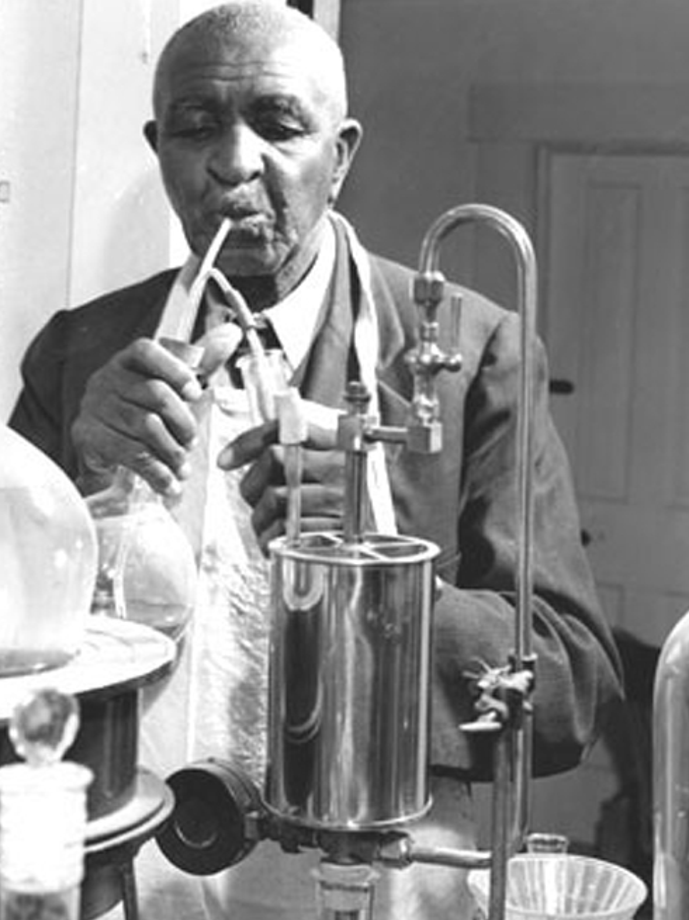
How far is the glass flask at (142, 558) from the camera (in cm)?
132.9
